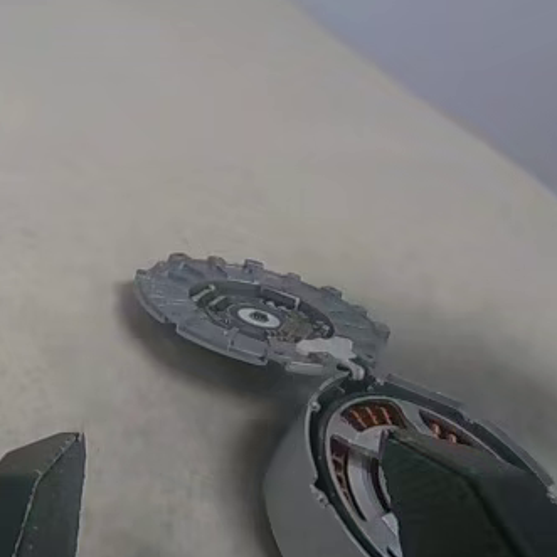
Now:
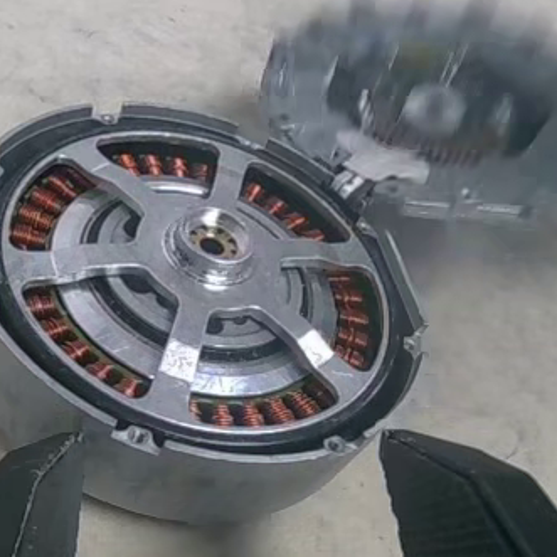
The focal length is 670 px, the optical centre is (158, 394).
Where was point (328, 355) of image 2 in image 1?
out of view
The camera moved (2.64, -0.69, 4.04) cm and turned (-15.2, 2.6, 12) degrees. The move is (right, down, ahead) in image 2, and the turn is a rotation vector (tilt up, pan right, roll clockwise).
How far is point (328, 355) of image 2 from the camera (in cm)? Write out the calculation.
Same point in image 1: out of view, so can't triangulate
Depth: about 12.3 cm
